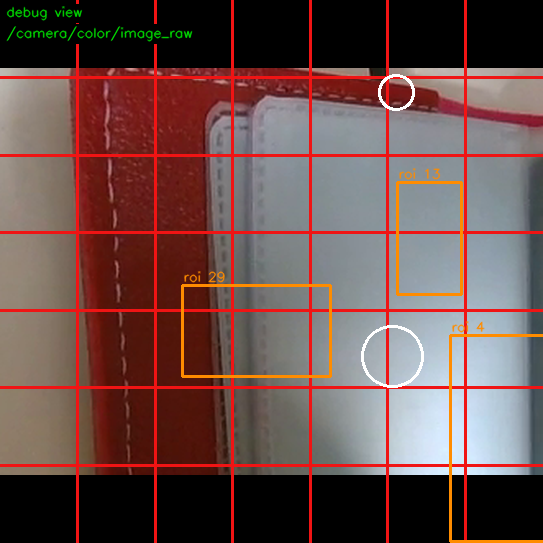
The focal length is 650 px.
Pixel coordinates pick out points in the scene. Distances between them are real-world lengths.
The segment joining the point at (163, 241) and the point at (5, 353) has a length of 0.023 metres.
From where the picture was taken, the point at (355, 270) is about 0.096 metres away.
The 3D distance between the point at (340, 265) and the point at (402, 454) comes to 0.033 metres.
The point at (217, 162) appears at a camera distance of 0.087 metres.
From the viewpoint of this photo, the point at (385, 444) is 0.099 metres away.
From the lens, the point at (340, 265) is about 0.094 metres away.
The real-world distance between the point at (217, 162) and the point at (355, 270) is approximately 0.025 metres.
